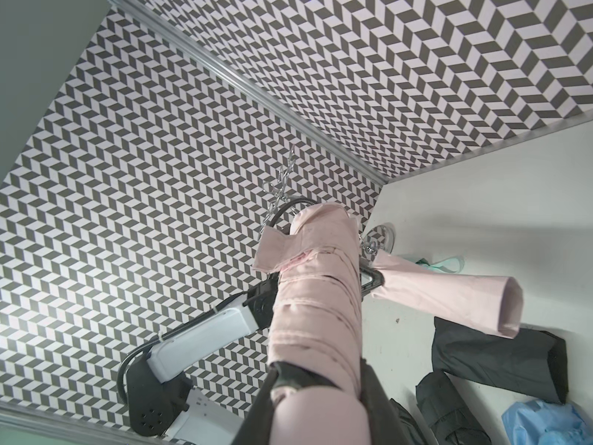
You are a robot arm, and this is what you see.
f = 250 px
Between the surface at x=134, y=47 and the surface at x=328, y=412, the one more in the foreground is the surface at x=328, y=412.
Between the surface at x=96, y=56 and the surface at x=552, y=104, the one more in the foreground is the surface at x=552, y=104.
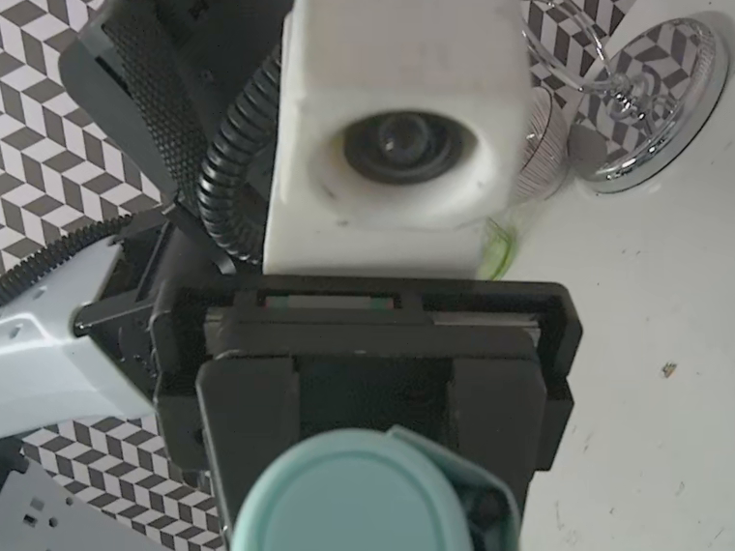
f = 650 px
Between the surface at x=616, y=70 and the surface at x=182, y=511, the one more in the foreground is the surface at x=616, y=70.
Between the surface at x=6, y=72 and the surface at x=248, y=535, the one more in the foreground is the surface at x=248, y=535.
